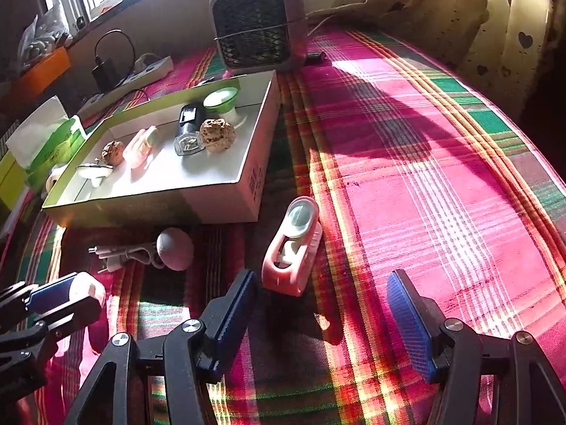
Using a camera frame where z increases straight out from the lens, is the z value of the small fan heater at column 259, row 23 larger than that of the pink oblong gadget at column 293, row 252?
yes

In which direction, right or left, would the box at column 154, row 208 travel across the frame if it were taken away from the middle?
left

